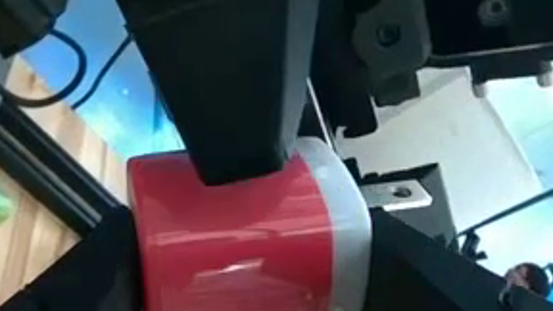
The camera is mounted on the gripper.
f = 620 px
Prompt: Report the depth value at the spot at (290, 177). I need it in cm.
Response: 10 cm.

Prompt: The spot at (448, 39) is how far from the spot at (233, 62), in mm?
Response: Roughly 101 mm.

